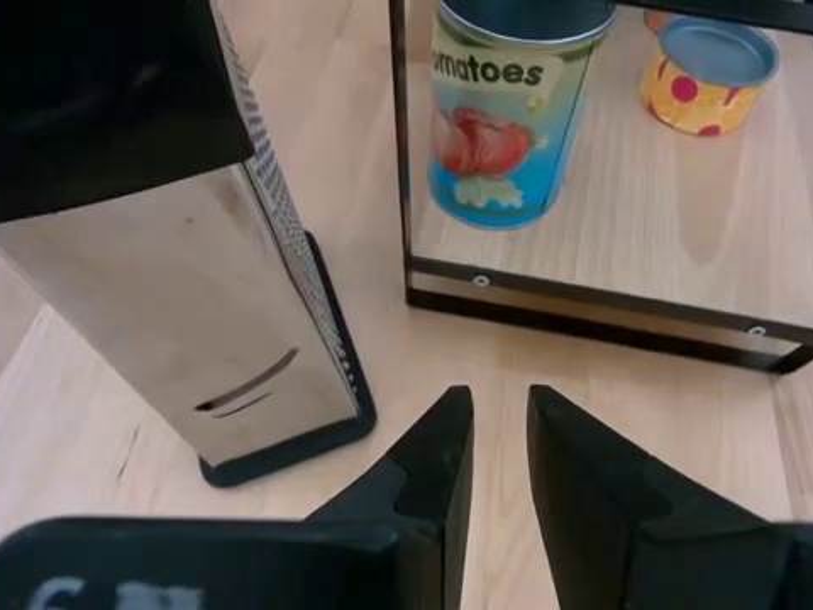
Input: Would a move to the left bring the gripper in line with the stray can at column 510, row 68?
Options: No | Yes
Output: No
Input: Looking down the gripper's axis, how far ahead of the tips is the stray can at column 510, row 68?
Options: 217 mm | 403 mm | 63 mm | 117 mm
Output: 117 mm
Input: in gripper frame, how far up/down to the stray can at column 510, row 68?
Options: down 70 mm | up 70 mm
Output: up 70 mm
